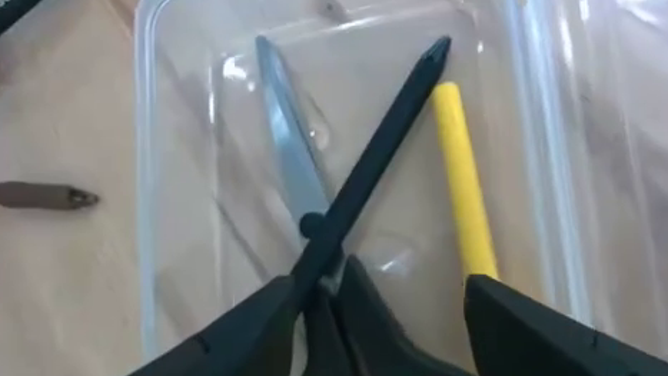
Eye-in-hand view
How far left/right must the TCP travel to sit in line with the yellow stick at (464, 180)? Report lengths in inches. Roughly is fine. My estimate is 1 in right.
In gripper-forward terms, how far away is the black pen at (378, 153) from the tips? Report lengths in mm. Still 64 mm.
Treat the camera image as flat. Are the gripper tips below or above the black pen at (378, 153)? In the camera image, the gripper tips are below the black pen at (378, 153).
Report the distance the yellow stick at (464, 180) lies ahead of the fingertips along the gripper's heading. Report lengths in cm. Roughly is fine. Roughly 5 cm.
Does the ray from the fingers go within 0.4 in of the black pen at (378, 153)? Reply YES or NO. NO
